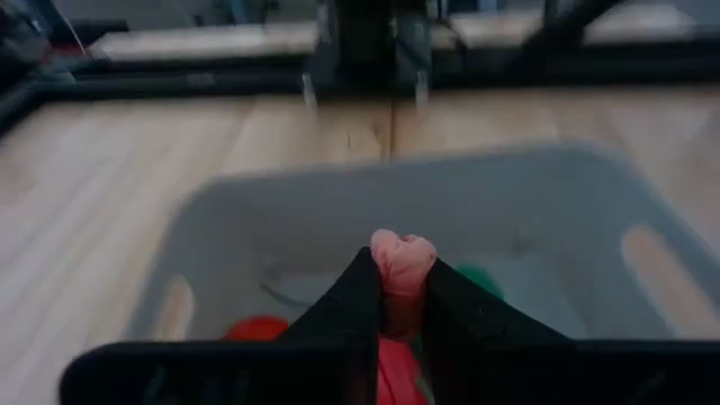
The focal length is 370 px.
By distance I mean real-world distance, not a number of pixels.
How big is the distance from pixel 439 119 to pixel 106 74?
16.37 inches

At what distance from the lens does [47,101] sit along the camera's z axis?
423 millimetres

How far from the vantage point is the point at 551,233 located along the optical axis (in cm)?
19.7

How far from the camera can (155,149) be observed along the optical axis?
0.35 meters

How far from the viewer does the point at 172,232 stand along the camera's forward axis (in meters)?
0.15

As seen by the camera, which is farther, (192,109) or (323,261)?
(192,109)

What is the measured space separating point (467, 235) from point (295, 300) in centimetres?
10.5

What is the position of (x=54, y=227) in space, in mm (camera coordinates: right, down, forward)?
(-237, 17, 277)

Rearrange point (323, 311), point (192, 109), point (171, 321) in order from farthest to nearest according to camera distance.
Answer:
1. point (192, 109)
2. point (171, 321)
3. point (323, 311)

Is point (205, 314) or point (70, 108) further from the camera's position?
point (70, 108)

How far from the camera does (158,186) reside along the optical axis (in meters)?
0.31

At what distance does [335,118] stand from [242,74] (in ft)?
0.47

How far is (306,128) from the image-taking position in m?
0.35

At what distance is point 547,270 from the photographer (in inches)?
8.18

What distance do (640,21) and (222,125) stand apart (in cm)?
51.3

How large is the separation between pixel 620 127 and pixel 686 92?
9.4cm

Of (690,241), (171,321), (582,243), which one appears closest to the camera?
(690,241)

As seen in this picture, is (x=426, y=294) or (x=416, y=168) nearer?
(x=426, y=294)

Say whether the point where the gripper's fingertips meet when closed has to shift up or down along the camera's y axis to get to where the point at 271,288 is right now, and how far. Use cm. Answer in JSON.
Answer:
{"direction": "down", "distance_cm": 2.9}

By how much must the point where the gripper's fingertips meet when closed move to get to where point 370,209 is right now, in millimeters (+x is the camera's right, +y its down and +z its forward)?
(-6, -17, 84)

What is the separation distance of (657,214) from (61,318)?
0.32 metres

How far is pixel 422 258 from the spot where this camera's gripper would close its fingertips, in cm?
1.4

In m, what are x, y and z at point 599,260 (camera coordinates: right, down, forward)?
(0.115, 0.026, 0.175)

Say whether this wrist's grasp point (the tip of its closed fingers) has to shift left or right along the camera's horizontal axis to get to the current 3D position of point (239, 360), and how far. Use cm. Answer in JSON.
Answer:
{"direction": "left", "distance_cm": 2.2}

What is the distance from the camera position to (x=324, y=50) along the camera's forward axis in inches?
15.82

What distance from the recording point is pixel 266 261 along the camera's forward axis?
20.2cm

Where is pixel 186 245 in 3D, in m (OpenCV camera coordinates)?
(-0.077, 0.017, 0.158)
